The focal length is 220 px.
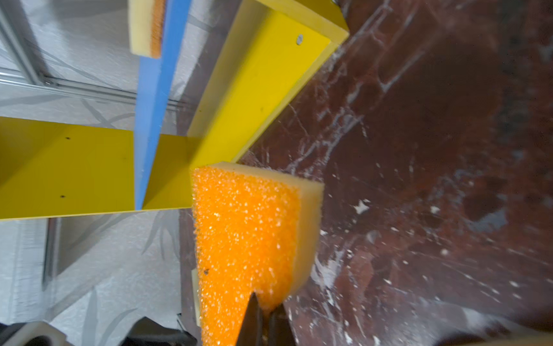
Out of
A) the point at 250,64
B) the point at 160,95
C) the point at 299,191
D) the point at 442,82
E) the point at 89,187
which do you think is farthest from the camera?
the point at 89,187

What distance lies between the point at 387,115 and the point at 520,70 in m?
0.07

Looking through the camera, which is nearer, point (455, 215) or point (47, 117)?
point (455, 215)

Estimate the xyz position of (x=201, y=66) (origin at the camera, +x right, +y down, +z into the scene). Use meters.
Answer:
(-0.194, -0.255, 0.553)

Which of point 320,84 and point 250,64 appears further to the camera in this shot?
point 250,64

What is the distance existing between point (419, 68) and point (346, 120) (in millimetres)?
62

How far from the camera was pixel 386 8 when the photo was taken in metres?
0.18

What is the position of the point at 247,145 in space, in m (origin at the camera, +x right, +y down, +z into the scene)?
(-0.047, -0.039, 0.342)

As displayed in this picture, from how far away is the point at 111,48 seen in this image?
55.9cm

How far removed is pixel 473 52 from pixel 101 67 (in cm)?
82.5

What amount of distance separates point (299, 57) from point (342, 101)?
0.235 feet

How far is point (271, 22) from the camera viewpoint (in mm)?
279

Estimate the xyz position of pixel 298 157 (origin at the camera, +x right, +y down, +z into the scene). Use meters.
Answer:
(0.025, -0.016, 0.253)

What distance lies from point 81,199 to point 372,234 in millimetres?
548

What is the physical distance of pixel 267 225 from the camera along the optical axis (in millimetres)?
81

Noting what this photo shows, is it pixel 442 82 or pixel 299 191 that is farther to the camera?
pixel 442 82

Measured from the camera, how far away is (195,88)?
59.1 cm

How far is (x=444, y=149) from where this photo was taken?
0.475ft

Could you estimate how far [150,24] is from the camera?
0.533 feet

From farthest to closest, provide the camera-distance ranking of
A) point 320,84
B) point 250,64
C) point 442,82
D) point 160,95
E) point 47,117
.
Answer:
point 47,117, point 250,64, point 320,84, point 160,95, point 442,82

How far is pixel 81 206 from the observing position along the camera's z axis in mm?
425

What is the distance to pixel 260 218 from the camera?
0.08 m

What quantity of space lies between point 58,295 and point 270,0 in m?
0.87
